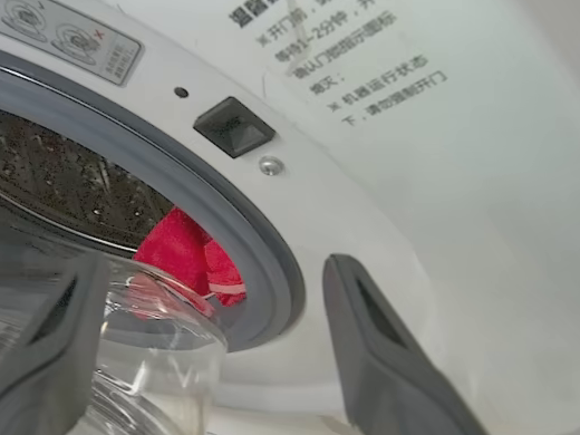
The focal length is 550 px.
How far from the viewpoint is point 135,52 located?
172 mm

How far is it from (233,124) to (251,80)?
4.7cm

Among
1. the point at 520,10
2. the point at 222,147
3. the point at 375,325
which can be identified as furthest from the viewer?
the point at 222,147

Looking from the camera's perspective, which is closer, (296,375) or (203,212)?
(203,212)

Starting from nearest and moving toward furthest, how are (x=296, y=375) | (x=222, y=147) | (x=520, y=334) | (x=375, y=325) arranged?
(x=375, y=325), (x=222, y=147), (x=520, y=334), (x=296, y=375)

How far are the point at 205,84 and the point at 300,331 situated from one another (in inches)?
8.09

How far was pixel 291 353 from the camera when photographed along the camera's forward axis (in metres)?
0.380

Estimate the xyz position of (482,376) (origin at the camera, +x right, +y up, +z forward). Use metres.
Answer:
(0.092, -0.078, 0.284)

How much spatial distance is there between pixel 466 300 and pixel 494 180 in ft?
0.247

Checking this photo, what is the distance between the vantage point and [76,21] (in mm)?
164

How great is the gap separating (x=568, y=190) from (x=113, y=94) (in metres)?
0.146

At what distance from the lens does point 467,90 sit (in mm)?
137

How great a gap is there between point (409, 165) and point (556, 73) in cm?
4.4

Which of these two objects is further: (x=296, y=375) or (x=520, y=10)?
(x=296, y=375)

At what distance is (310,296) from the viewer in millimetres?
303

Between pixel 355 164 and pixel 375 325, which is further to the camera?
pixel 355 164

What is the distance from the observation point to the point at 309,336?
34.7 cm

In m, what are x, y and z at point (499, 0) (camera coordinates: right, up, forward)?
(0.041, 0.044, 0.118)

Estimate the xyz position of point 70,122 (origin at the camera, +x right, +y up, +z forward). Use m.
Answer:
(-0.086, 0.038, 0.205)

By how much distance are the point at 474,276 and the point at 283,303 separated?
0.413 feet

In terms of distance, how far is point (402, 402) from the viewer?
0.078 m

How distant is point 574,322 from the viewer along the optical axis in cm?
21.9

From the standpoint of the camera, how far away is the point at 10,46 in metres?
0.180
